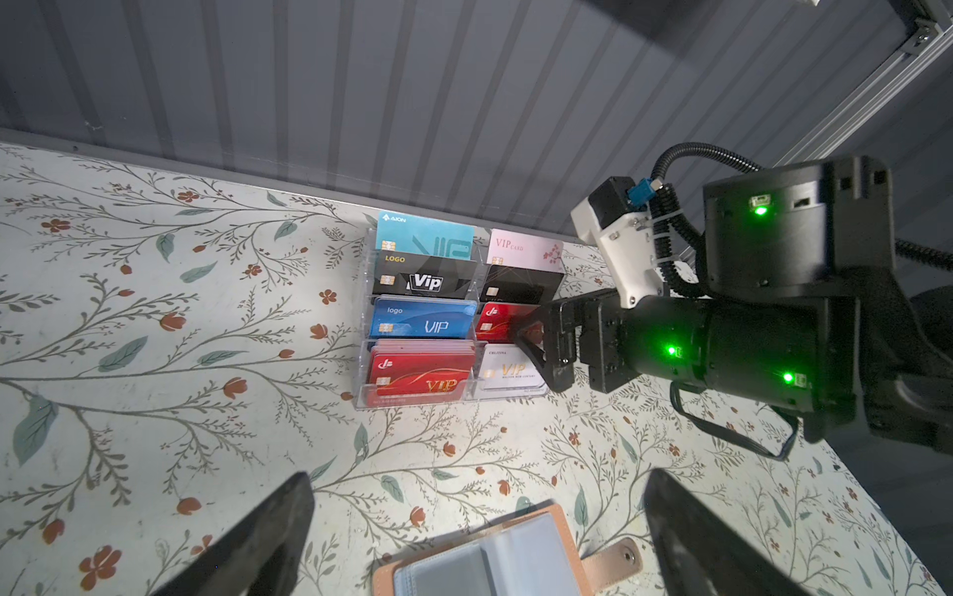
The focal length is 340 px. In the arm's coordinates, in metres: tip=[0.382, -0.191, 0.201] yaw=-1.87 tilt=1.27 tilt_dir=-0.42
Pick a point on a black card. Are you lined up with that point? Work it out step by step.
Black card: at (408, 274)
Going straight down, the gripper lands at: (367, 585)
Gap right in the picture ≈ -0.018 m (measured in the arm's xy plane; from this camera angle, the point appears right of the landing spot)
Gap up in the picture ≈ 0.181 m
Picture right, in the arm's axes = (cos(yaw), sin(yaw)) = (cos(-1.87), sin(-1.87)) = (-0.295, -0.956)
Picture up, in the arm's axes = (-sin(yaw), cos(yaw)) = (0.956, -0.295)
Move = gap right * picture right + gap up * picture up = -0.018 * (-0.295, -0.956) + 0.181 * (0.956, -0.295) = (0.178, -0.036) m
Goal = tip + move = (0.382, -0.191) + (0.178, -0.036) = (0.560, -0.227) m
Distance to move = sqrt(0.178^2 + (-0.036)^2) = 0.182 m
Lined up (within 0.02 m)? 0.182 >= 0.02, so no
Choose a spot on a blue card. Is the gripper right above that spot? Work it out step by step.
Blue card: at (415, 234)
Going straight down, the gripper lands at: (367, 585)
Gap right in the picture ≈ -0.021 m (measured in the arm's xy plane; from this camera angle, the point appears right of the landing spot)
Gap up in the picture ≈ 0.207 m
Picture right, in the arm's axes = (cos(yaw), sin(yaw)) = (cos(-1.87), sin(-1.87)) = (-0.295, -0.956)
Picture up, in the arm's axes = (-sin(yaw), cos(yaw)) = (0.956, -0.295)
Move = gap right * picture right + gap up * picture up = -0.021 * (-0.295, -0.956) + 0.207 * (0.956, -0.295) = (0.204, -0.041) m
Goal = tip + move = (0.382, -0.191) + (0.204, -0.041) = (0.586, -0.232) m
Distance to move = sqrt(0.204^2 + (-0.041)^2) = 0.208 m
Lined up (within 0.02 m)? 0.208 >= 0.02, so no
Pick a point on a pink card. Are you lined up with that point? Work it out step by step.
Pink card: at (524, 251)
Going straight down, the gripper lands at: (367, 585)
Gap right in the picture ≈ 0.086 m
Gap up in the picture ≈ 0.233 m
Picture right, in the arm's axes = (cos(yaw), sin(yaw)) = (cos(-1.87), sin(-1.87)) = (-0.295, -0.956)
Picture up, in the arm's axes = (-sin(yaw), cos(yaw)) = (0.956, -0.295)
Move = gap right * picture right + gap up * picture up = 0.086 * (-0.295, -0.956) + 0.233 * (0.956, -0.295) = (0.197, -0.151) m
Goal = tip + move = (0.382, -0.191) + (0.197, -0.151) = (0.579, -0.342) m
Distance to move = sqrt(0.197^2 + (-0.151)^2) = 0.248 m
Lined up (within 0.02 m)? 0.248 >= 0.02, so no
